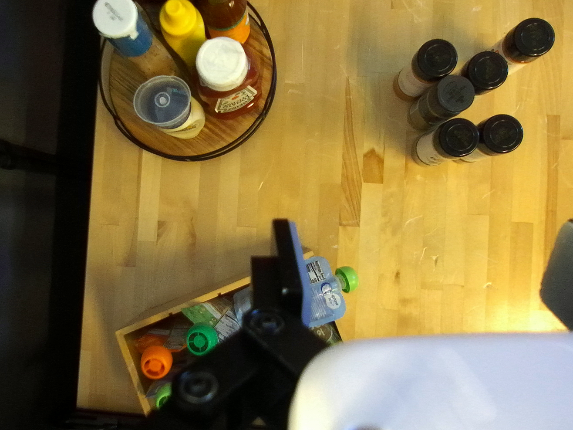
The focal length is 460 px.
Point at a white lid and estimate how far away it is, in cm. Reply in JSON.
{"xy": [222, 58], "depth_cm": 46.9}
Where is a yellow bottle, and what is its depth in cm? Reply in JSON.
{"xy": [181, 22], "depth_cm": 48.1}
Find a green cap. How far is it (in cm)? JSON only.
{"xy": [202, 336], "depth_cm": 48.3}
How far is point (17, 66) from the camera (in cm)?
74.7
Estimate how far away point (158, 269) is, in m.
0.65
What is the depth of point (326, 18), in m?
0.64
